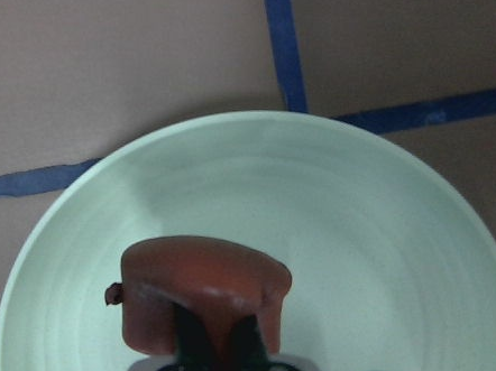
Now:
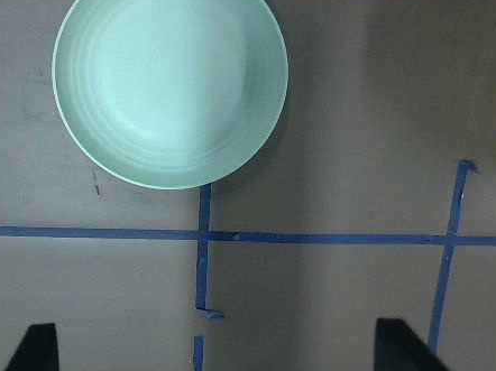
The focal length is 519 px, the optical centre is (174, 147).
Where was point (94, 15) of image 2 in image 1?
[74, 266]
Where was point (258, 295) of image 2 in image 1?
out of view
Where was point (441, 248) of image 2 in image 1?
out of view
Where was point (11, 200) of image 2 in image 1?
out of view
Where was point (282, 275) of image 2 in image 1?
out of view
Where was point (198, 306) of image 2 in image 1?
out of view
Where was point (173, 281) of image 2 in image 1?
out of view
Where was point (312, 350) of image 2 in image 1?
out of view
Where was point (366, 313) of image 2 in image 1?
out of view
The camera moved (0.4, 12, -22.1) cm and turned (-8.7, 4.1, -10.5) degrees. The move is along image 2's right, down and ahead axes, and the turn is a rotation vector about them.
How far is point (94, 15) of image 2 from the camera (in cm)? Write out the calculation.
In image 1: (74, 266)
Lens distortion: small
Corrected for the turn = (74, 266) rotated by (8.7, -4.1, 10.5) degrees = (25, 164)
Shift in y = 164 - 15 = 149 px
Pixels from centre = 164 - 147 = 17 px
Depth = (focal length × move down - pixels from centre × move ahead) / shift = (519 × 12 - 17 × (-22.1)) / 149 = (6228 - (-375.7)) / 149 = 6603.7 / 149 = 44.3 cm
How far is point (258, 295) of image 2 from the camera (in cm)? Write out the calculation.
In image 1: out of view, so can't triangulate
Estimated depth ≈ 52.6 cm
